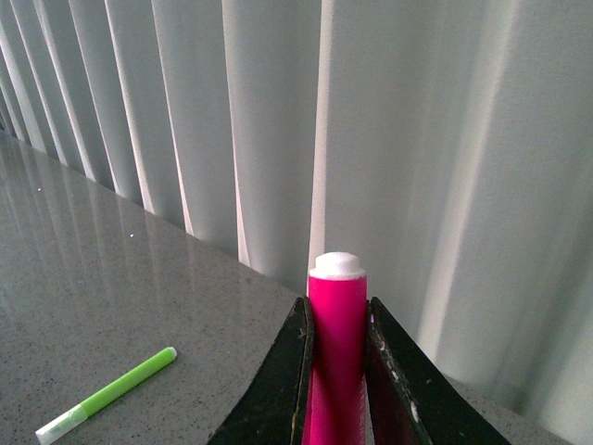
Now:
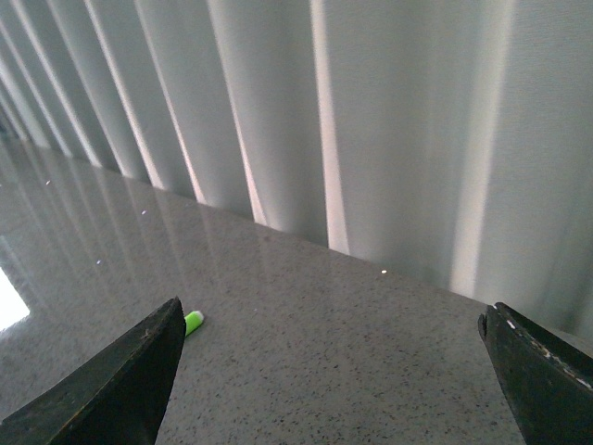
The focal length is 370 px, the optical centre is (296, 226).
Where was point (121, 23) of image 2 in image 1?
[140, 59]
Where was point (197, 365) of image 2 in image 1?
[165, 403]
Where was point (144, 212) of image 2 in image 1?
[131, 235]
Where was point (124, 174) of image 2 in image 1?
[117, 192]
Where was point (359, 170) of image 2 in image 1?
[343, 232]
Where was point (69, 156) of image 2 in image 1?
[65, 164]
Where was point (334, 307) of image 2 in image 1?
hidden
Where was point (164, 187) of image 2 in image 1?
[155, 212]
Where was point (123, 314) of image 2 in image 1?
[98, 340]
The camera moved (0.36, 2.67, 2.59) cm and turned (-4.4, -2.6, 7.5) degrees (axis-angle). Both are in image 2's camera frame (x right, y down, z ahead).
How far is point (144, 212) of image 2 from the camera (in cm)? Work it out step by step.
In image 1: (131, 235)
Lens distortion: small
Corrected for the turn = (131, 235) rotated by (4.4, 2.6, -7.5) degrees = (152, 227)
Shift in y = 227 − 212 = 15 px
Pixels from centre = 227 − 226 = 1 px
Depth = (focal length × move down − pixels from centre × move ahead) / shift = (370 × 2.67 − 1 × 2.59) / 15 = (987.9 − 2.59) / 15 = 985.31 / 15 = 65.7 cm
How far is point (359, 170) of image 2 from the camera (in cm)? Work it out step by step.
In image 1: (343, 232)
Lens distortion: small
Corrected for the turn = (343, 232) rotated by (4.4, 2.6, -7.5) degrees = (359, 196)
Shift in y = 196 − 170 = 26 px
Pixels from centre = 196 − 226 = -30 px
Depth = (focal length × move down − pixels from centre × move ahead) / shift = (370 × 2.67 − (-30) × 2.59) / 26 = (987.9 − (-77.7)) / 26 = 1065.6 / 26 = 41.0 cm
